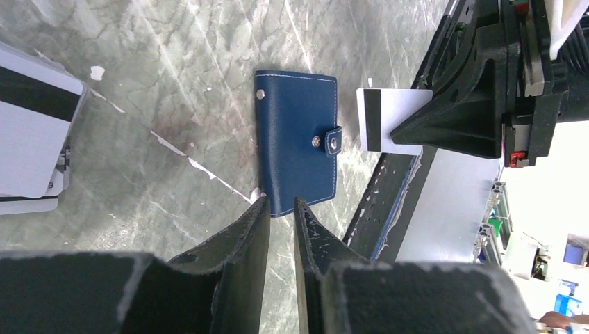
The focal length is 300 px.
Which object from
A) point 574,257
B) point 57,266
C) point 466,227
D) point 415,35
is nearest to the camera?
point 57,266

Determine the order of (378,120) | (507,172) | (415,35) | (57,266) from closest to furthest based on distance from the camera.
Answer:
(57,266)
(378,120)
(415,35)
(507,172)

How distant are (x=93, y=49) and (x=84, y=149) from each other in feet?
0.16

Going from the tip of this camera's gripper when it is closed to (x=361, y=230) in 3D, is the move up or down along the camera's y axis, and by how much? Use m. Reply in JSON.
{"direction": "down", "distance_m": 0.052}

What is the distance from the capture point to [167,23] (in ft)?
0.54

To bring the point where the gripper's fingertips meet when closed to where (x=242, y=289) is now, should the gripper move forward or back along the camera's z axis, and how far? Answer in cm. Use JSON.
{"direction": "back", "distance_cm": 7.2}

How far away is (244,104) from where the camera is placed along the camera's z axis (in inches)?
8.19

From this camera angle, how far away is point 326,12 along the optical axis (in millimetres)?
252

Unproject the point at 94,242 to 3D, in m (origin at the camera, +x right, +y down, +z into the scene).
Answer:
(-0.105, 0.038, 0.155)

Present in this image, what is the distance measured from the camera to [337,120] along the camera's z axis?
28.2 cm

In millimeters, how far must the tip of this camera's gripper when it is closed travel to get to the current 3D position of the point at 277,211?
76

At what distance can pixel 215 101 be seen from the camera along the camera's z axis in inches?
7.59

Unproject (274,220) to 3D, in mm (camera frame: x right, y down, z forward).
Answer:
(-16, 41, 242)

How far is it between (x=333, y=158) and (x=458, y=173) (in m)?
0.39

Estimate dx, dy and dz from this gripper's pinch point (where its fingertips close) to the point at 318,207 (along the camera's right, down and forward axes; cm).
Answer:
(2.9, 1.8, 13.1)

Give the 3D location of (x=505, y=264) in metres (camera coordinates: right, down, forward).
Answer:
(0.628, 0.282, 0.880)

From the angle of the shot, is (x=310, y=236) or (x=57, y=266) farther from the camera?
(x=310, y=236)

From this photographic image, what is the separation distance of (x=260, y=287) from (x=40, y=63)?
0.419 ft

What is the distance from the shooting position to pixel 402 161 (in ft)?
1.26

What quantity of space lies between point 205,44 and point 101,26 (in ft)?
0.18

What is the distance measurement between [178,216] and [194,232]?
1.6cm

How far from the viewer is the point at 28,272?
0.107 feet

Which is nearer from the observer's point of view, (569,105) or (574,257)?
(569,105)

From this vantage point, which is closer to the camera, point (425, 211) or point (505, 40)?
point (505, 40)

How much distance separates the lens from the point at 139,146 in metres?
0.17

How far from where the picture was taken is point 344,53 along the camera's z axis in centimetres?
27.5

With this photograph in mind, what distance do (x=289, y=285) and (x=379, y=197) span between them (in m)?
0.15
